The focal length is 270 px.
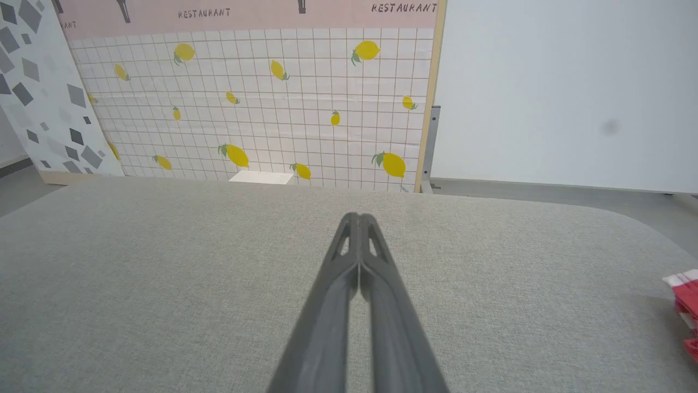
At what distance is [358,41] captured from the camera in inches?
29.88

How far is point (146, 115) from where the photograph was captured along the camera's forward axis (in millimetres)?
984

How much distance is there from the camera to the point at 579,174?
0.992 m

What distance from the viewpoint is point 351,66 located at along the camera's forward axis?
0.793m

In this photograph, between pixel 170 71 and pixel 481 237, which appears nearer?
pixel 481 237

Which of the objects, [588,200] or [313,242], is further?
[588,200]

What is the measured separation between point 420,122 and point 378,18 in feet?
1.029

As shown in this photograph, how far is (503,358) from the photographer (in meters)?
0.198

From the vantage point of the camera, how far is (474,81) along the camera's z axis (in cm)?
89.7

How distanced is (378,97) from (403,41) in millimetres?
164

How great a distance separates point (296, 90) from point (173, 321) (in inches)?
30.15

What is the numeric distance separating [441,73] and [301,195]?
29.04 inches

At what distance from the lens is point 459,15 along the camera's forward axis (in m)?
0.812

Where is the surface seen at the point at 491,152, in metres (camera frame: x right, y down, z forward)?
(0.536, -0.167, 1.006)

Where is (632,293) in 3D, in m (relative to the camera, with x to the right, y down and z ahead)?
(0.277, 0.095, 0.250)

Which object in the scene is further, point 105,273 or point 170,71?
point 170,71

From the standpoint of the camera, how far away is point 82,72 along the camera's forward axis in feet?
3.039

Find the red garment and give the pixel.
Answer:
(686,308)
